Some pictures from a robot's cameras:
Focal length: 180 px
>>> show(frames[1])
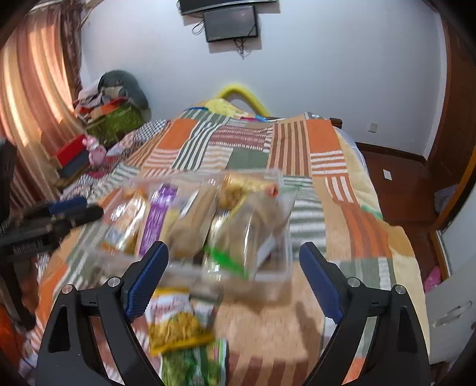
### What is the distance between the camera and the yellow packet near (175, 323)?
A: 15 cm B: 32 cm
A

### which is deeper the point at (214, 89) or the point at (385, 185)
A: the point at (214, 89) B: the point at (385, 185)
A

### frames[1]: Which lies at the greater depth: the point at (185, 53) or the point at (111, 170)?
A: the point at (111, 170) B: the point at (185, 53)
B

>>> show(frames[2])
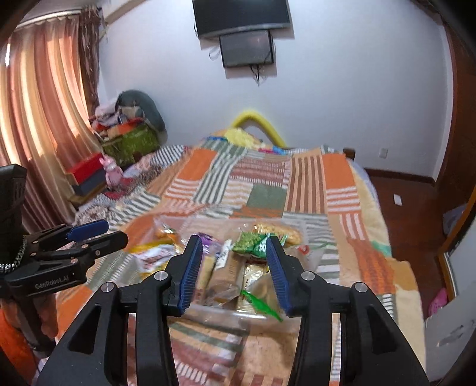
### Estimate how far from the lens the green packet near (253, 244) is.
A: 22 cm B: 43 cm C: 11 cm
A

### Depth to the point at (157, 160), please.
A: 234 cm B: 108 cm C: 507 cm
B

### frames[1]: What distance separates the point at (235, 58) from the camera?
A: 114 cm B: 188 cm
A

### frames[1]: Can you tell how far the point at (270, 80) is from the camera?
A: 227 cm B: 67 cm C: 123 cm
C

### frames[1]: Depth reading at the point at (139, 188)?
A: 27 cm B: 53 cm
A

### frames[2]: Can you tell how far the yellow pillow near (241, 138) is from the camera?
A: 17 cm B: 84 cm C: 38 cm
B

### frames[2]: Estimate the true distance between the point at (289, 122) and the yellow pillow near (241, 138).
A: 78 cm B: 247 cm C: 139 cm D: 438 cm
A

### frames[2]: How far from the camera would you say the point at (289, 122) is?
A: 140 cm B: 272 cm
A

